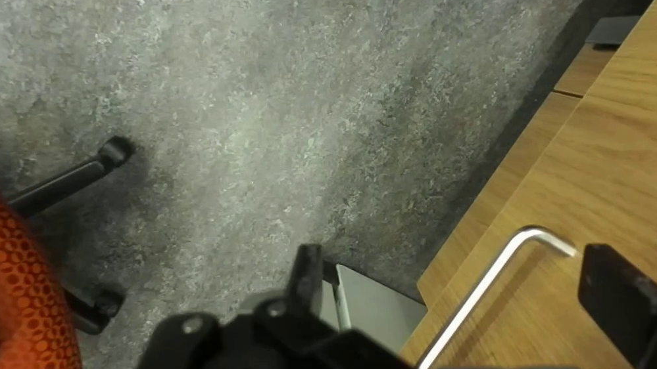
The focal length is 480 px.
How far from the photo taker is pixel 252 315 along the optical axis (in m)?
0.12

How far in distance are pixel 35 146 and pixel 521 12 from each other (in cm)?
99.7

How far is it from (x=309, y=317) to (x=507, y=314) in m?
0.17

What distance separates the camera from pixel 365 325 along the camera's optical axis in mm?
869

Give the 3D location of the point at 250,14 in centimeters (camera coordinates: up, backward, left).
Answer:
(32.2, -93.2, 14.5)

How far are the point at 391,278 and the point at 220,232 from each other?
15.84 inches

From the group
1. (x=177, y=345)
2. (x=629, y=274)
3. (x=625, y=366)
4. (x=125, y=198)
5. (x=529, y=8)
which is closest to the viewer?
(x=177, y=345)

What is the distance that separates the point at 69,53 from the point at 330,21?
494 millimetres

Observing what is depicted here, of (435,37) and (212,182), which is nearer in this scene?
(435,37)

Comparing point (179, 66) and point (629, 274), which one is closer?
point (629, 274)

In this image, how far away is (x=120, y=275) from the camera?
3.572 ft

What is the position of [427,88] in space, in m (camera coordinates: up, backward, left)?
(0.196, -0.984, -0.203)

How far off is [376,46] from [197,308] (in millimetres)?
706

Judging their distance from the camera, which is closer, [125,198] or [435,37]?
[435,37]

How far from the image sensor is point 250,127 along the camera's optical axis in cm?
99.8

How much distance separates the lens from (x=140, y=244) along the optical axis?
106.9cm

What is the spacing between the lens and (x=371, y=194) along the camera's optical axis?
3.452 feet

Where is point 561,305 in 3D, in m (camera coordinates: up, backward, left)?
(-0.057, -0.218, -0.108)

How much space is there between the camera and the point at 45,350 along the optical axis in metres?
0.59

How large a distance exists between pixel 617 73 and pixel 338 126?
0.75 metres

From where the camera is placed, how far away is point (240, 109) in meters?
0.99

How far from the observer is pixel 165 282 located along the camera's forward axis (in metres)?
1.10

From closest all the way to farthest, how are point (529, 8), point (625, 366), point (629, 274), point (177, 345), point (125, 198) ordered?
point (177, 345) → point (629, 274) → point (625, 366) → point (529, 8) → point (125, 198)
